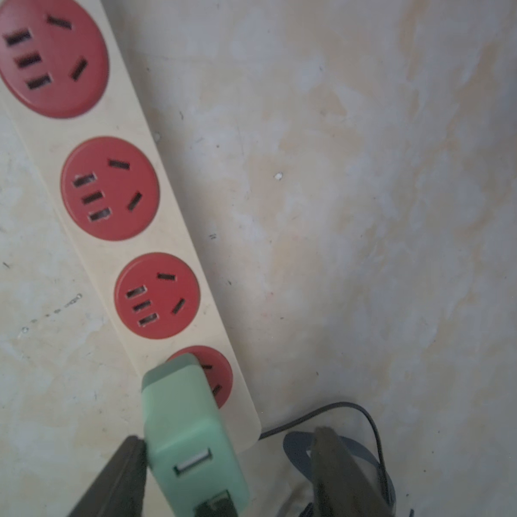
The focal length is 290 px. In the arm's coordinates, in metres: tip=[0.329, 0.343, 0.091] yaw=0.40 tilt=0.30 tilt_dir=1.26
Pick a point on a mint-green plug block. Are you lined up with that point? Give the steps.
Mint-green plug block: pixel (186, 420)
Going straight down, the gripper lands at: (217, 440)
Error right in the picture ~ -0.010 m
Error up in the picture ~ 0.007 m
Picture right, in the arm's axes = (cos(yaw), sin(yaw)) = (cos(0.40), sin(0.40)) = (0.921, 0.389)
Picture up, in the arm's axes = (-sin(yaw), cos(yaw)) = (-0.389, 0.921)
Move = error right * picture right + error up * picture up = -0.010 * (0.921, 0.389) + 0.007 * (-0.389, 0.921) = (-0.012, 0.003) m
New position = tip + move = (0.329, 0.343) + (-0.012, 0.003) = (0.317, 0.346) m
Distance to move = sqrt((-0.012)**2 + 0.003**2) = 0.012 m
Lined up (within 0.02 m)? 0.012 < 0.02, so yes
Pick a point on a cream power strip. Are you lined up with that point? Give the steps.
Cream power strip: pixel (78, 125)
Going straight down, the gripper lands at: (217, 440)
Error right in the picture ~ -0.045 m
Error up in the picture ~ 0.097 m
Picture right, in the arm's axes = (cos(yaw), sin(yaw)) = (cos(0.40), sin(0.40)) = (0.921, 0.389)
Picture up, in the arm's axes = (-sin(yaw), cos(yaw)) = (-0.389, 0.921)
Move = error right * picture right + error up * picture up = -0.045 * (0.921, 0.389) + 0.097 * (-0.389, 0.921) = (-0.079, 0.072) m
New position = tip + move = (0.329, 0.343) + (-0.079, 0.072) = (0.250, 0.415) m
Distance to move = sqrt((-0.079)**2 + 0.072**2) = 0.107 m
Lined up (within 0.02 m)? 0.107 >= 0.02, so no
